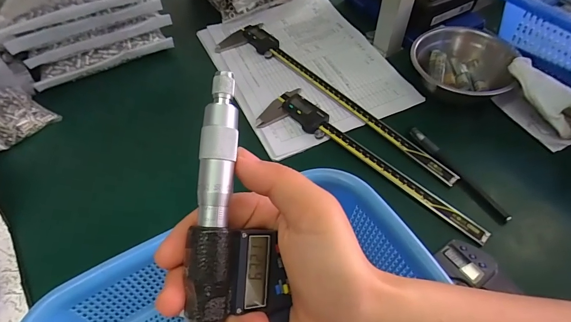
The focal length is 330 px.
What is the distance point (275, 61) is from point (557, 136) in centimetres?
36.1

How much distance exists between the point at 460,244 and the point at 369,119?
177 mm

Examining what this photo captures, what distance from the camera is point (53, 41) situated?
439 millimetres

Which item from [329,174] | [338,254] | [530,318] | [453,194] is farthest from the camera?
[453,194]

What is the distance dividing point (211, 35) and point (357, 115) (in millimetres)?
269

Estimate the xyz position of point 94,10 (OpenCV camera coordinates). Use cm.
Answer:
(-24.6, -19.4, 43.1)

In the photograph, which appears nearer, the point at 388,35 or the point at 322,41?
the point at 388,35

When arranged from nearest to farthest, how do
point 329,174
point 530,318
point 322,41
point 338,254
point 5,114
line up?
1. point 338,254
2. point 530,318
3. point 329,174
4. point 5,114
5. point 322,41

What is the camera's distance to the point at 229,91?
0.557 feet

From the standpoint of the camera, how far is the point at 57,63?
1.513 ft

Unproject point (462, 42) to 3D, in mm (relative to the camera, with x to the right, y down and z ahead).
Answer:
(223, -148, 420)

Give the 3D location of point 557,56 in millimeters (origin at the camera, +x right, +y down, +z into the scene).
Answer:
(306, -118, 377)

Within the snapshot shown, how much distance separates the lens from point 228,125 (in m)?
0.167

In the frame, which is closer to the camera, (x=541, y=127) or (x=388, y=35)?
(x=541, y=127)

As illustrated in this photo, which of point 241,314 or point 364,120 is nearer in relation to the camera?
point 241,314

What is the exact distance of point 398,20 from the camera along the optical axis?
1.452 ft

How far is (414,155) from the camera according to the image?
0.381 m

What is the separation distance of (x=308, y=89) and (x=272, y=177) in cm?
31.1

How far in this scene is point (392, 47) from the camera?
18.70 inches

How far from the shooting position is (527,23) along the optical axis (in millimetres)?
386

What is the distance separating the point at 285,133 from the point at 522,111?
0.286 metres

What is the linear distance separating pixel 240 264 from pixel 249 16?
481 millimetres

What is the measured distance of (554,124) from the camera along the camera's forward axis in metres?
0.368
